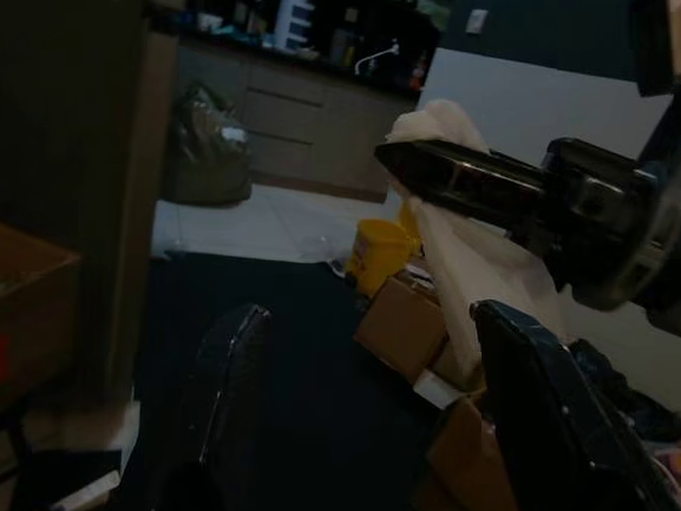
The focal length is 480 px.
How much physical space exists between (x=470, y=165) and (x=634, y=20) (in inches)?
3.62

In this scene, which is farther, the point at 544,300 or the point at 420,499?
the point at 420,499

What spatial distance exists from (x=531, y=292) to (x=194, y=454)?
15.1 centimetres

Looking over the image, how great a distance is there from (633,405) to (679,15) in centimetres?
105.4

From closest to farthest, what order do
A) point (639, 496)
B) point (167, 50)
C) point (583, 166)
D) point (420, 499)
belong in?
1. point (639, 496)
2. point (583, 166)
3. point (167, 50)
4. point (420, 499)

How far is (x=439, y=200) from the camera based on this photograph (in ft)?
0.615

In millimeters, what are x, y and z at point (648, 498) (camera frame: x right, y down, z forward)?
(39, 31, 62)

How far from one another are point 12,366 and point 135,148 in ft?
1.443

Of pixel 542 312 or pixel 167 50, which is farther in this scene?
pixel 167 50

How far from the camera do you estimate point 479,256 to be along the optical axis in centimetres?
18.5

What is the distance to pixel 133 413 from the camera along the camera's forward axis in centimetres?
105.6

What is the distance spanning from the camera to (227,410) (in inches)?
2.87

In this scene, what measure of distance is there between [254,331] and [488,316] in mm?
47

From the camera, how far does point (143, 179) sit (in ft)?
2.873

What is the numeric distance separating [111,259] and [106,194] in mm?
129

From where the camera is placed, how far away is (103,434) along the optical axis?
985 mm

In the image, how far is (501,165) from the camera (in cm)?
17.9

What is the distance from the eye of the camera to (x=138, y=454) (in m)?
0.068

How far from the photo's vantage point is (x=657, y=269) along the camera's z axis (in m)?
0.167

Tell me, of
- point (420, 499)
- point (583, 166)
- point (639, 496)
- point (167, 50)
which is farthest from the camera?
point (420, 499)

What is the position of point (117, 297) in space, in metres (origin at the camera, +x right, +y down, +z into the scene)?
(-0.443, 0.084, 0.951)

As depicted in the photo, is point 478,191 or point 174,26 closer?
point 478,191

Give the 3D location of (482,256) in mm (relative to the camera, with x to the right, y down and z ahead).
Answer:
(54, 0, 185)
